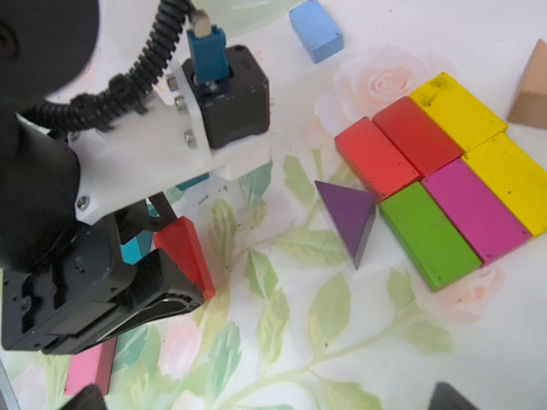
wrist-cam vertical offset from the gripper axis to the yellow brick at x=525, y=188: 0.5 in up.
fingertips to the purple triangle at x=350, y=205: 5.3 in.
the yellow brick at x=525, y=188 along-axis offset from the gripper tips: 4.5 in.
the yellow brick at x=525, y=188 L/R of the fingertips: Right.
